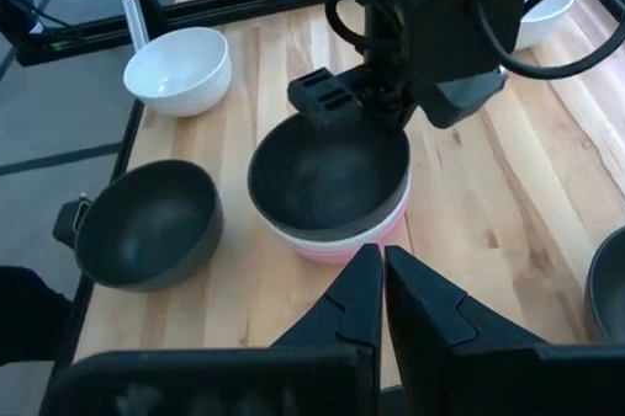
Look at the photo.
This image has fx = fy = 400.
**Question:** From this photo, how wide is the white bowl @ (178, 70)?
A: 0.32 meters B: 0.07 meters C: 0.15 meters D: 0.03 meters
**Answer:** C

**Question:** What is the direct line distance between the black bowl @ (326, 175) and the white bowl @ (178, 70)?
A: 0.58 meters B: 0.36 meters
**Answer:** B

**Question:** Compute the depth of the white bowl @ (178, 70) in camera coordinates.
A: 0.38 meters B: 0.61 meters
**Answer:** B

